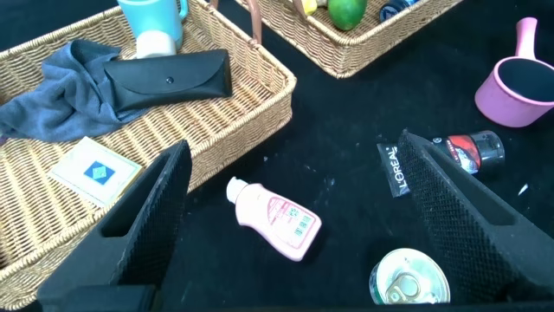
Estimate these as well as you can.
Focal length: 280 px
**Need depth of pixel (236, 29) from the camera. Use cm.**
Around 39.7 centimeters.

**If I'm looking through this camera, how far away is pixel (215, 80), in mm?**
Around 398 millimeters.

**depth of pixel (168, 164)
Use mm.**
Around 98 millimeters.

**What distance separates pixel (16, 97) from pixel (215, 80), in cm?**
Around 26.8 centimeters.

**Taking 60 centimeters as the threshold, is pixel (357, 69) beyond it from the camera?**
Nope.

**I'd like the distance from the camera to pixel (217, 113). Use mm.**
Around 400 millimeters.

